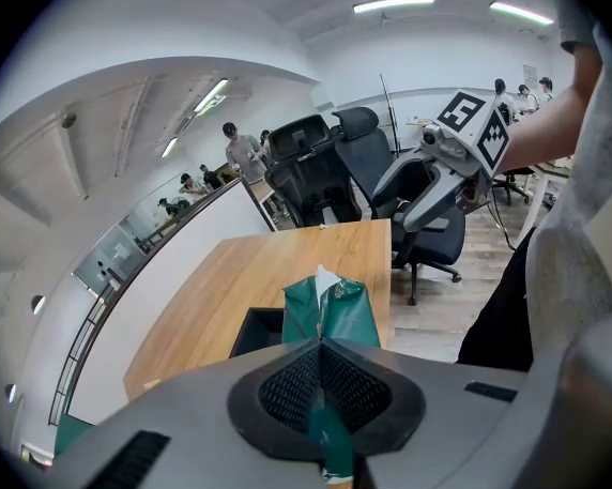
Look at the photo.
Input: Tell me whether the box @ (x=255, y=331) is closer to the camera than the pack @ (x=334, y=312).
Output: no
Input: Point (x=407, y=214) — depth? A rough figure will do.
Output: 18 cm
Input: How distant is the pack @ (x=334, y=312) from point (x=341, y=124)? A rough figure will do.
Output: 88 cm
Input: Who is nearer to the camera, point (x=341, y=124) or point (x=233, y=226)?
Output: point (x=341, y=124)
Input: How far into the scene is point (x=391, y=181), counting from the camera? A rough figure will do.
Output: 22 cm
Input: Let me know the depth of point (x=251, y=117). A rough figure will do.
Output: 364 cm
